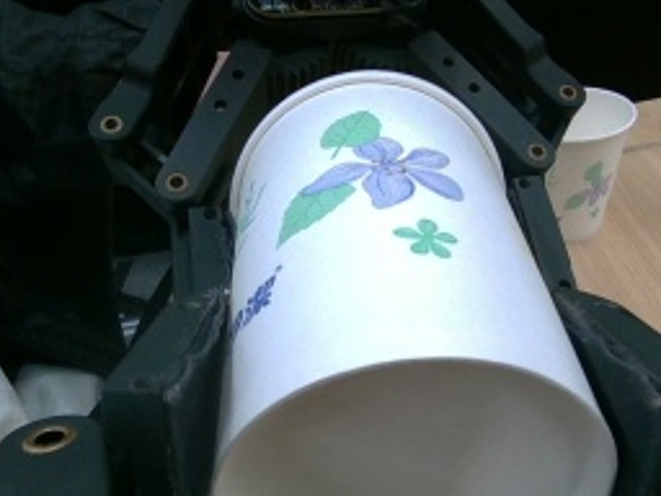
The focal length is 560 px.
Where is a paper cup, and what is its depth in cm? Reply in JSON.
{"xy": [416, 461], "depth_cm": 7.2}
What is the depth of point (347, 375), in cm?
6.2
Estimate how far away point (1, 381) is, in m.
0.286
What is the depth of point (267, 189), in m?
0.094
